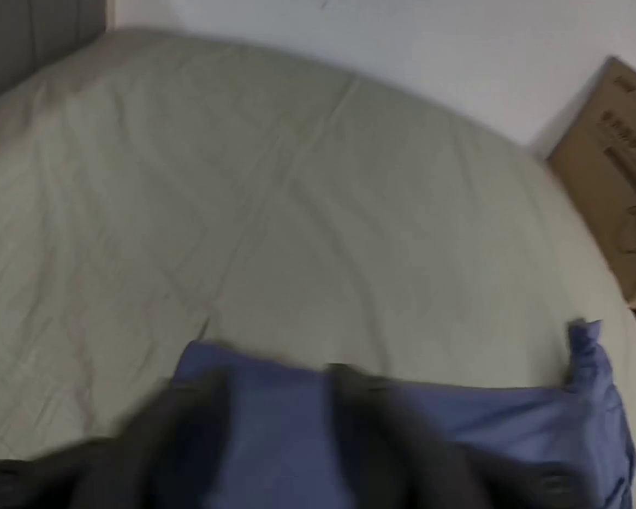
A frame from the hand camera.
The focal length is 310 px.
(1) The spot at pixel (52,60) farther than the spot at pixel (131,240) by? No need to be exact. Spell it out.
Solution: Seventeen centimetres
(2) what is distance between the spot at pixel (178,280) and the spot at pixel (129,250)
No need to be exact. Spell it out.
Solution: Five centimetres
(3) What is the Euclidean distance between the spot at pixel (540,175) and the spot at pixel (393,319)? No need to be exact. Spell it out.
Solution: Eighty-three centimetres
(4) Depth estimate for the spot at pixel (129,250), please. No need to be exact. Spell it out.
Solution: Twenty-four centimetres
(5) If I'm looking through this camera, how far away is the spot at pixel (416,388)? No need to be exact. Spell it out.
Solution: Twenty-five centimetres
